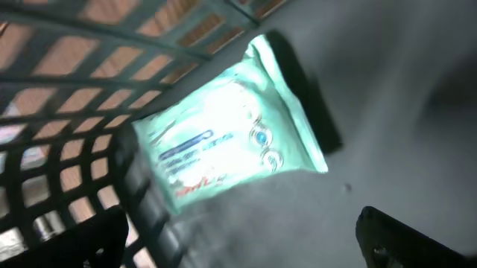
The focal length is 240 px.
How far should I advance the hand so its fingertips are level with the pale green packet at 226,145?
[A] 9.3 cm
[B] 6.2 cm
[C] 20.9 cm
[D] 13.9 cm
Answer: B
